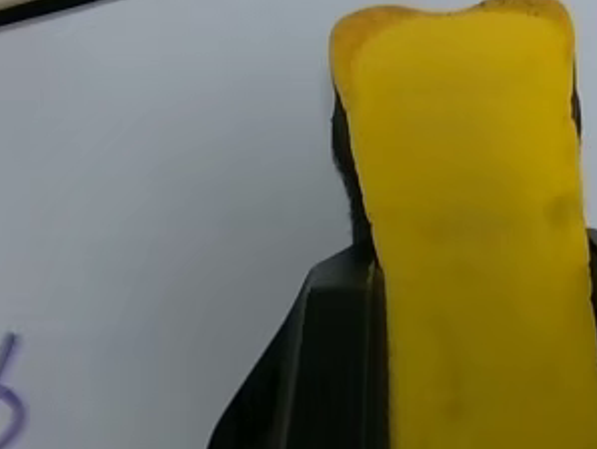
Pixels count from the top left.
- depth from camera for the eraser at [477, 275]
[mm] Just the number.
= 86
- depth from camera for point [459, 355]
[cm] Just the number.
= 8.4
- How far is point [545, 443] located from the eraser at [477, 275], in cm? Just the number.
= 1.9
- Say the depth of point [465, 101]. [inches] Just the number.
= 3.7
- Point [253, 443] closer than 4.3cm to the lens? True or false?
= false
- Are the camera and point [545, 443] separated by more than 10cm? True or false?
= false
